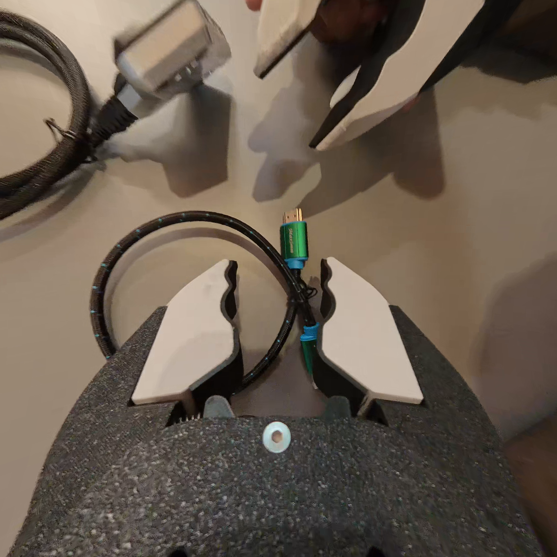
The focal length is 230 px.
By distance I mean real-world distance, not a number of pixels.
The segment joining the spot at pixel [238, 216] and the spot at pixel [406, 233] has a length of 13 cm.
Taking depth into account, the spot at pixel [422, 52] and the spot at pixel [444, 198] are 12 cm apart.
Measured in 3D, the distance from the spot at pixel [111, 135] to the spot at pixel [451, 357] is 29 cm.
Relative to the camera, the spot at pixel [422, 52] sits at a depth of 10 cm.
Along the camera's viewing axis, the spot at pixel [406, 233] is 19 cm out.
